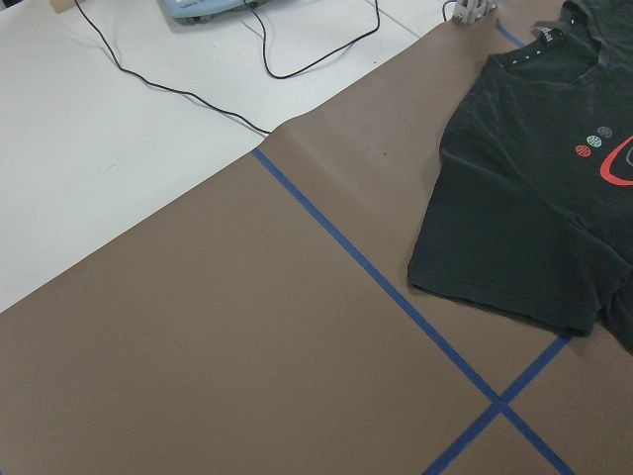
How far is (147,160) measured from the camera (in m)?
0.714

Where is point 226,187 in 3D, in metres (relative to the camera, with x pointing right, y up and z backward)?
(-0.109, 0.064, -0.559)

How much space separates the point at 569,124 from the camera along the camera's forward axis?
57.7 centimetres

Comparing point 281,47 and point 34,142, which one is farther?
point 281,47

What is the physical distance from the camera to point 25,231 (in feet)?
2.179

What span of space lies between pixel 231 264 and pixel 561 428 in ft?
1.188

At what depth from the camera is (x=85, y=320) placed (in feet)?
1.604

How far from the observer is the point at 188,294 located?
49.8 centimetres

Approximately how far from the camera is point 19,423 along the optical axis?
1.453 feet

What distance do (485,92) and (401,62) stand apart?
12.4cm

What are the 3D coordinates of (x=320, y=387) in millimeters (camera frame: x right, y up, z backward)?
(4, -143, -447)

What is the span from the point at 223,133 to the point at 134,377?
416 mm

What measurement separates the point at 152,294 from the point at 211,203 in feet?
0.412

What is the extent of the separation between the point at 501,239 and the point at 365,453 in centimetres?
26.6

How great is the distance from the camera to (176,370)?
46.1 cm

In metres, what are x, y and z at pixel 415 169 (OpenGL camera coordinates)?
(0.121, 0.086, -0.561)

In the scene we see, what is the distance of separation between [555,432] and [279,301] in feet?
0.950

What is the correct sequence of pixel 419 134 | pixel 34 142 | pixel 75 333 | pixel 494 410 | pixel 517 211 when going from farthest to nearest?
pixel 34 142 > pixel 419 134 > pixel 517 211 > pixel 75 333 > pixel 494 410

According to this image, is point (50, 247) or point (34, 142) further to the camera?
point (34, 142)

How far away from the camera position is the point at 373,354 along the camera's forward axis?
0.459 m

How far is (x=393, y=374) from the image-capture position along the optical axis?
0.449 meters

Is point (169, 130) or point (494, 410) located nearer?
point (494, 410)

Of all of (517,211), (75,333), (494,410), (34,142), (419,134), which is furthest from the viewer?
(34,142)
